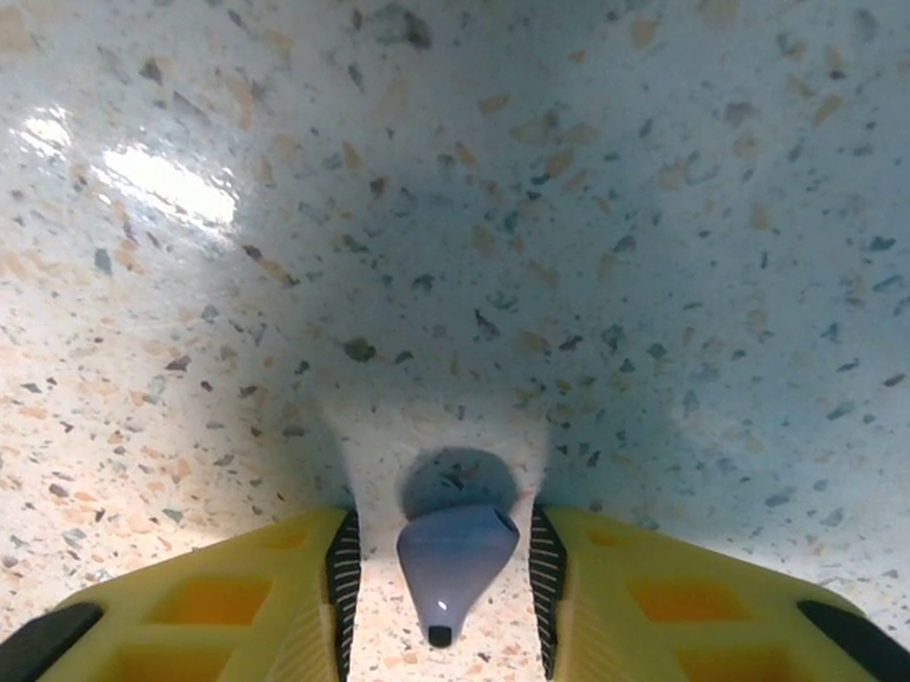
Operator: What's the minimum gripper opening that fits around the earbud at x=455, y=549?
Robot: 1.3 cm
